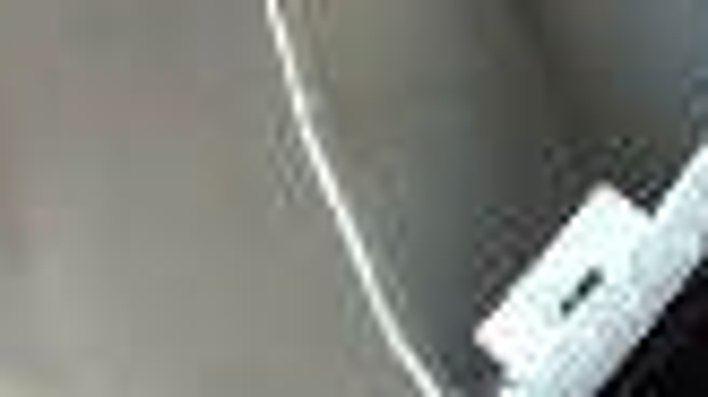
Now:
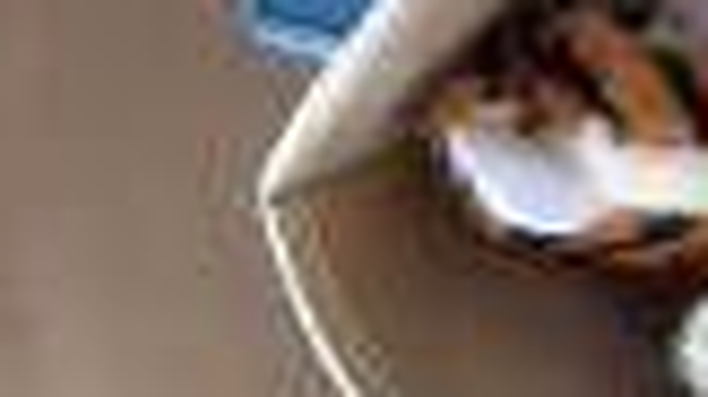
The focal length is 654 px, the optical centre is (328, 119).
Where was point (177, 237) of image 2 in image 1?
[191, 173]
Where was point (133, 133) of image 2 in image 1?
[164, 66]
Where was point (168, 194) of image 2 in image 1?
[189, 130]
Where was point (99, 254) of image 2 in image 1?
[109, 180]
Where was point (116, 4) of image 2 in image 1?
out of view
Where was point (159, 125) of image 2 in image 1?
[192, 61]
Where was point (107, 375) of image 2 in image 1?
[97, 300]
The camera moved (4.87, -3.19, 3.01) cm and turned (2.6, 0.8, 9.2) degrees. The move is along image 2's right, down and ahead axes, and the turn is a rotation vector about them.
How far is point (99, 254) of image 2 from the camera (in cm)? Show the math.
Match in image 1: (109, 180)
Lens distortion: too large to triangulate
Estimated depth ~ 226.3 cm
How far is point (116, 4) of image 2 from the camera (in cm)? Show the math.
Match in image 1: out of view, so can't triangulate
Estimated depth ~ 194.2 cm
